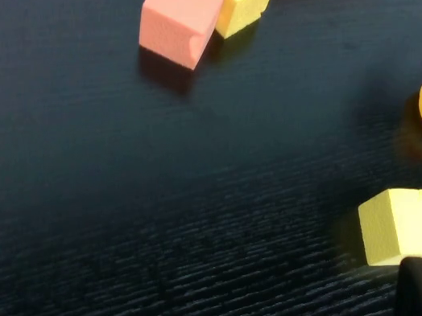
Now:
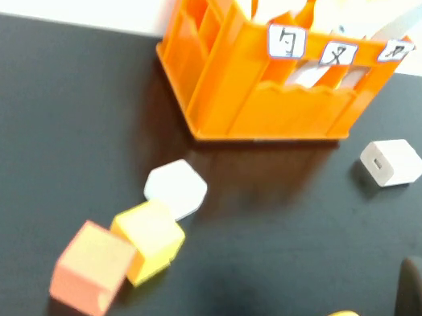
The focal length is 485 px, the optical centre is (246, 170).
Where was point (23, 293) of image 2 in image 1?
[114, 44]
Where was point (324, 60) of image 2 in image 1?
out of view
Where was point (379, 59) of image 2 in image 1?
out of view
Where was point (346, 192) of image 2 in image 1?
out of view
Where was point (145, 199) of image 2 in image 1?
out of view
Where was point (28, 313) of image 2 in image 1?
[122, 63]
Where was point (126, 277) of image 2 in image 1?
[215, 28]
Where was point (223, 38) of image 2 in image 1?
out of view
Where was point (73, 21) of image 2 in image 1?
out of view
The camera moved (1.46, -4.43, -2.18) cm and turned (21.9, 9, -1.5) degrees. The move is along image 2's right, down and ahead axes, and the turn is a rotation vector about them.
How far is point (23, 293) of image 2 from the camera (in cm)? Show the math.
In image 1: (114, 44)
Lens distortion: small
With the camera's turn undone = (114, 44) rotated by (-21.9, -9, 1.5) degrees = (33, 227)
Disparity in y = 227 - 293 = -66 px
Pixels from centre = 227 - 170 = 57 px
Depth = (focal length × move down - pixels from centre × move ahead) / disparity = (485 × (-4.43) - 57 × (-2.18)) / (-66) = (-2148.55 - (-124.26)) / (-66) = -2024.29 / (-66) = 30.7 cm
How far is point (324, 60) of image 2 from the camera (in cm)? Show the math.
In image 1: out of view, so can't triangulate
Estimated depth ≈ 43.4 cm
